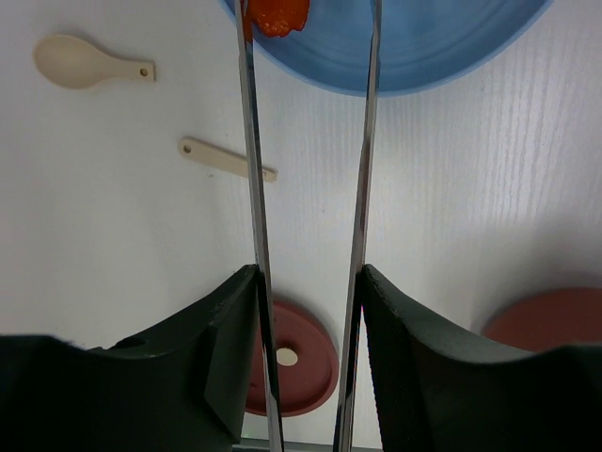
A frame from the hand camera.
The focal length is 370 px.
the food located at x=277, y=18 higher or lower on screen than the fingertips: higher
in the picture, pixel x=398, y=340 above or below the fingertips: below
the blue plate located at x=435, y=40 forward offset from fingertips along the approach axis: 13.5 centimeters
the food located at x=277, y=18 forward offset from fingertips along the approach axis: 13.6 centimeters
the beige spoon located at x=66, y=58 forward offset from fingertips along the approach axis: 15.4 centimeters
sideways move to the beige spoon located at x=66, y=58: left: 16.0 centimeters
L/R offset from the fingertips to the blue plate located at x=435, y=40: right: 7.2 centimeters
